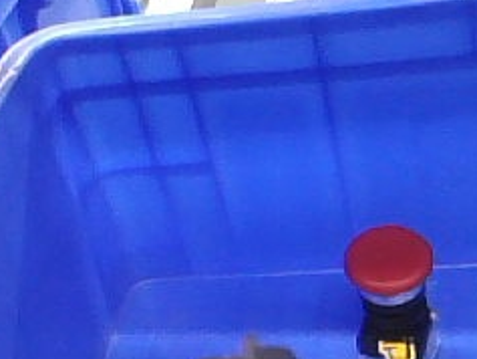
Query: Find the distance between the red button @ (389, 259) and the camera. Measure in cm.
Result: 42.9 cm
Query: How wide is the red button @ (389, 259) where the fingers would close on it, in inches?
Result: 1.5 in
